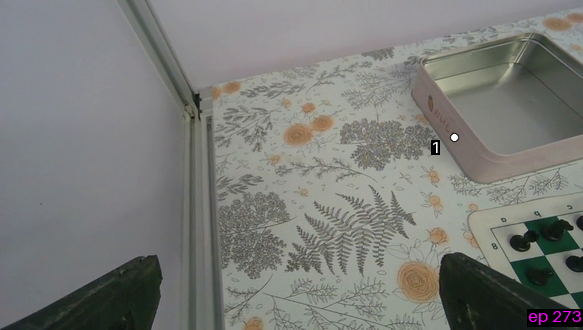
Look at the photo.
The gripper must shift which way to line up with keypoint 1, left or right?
Right

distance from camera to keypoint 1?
0.367 meters

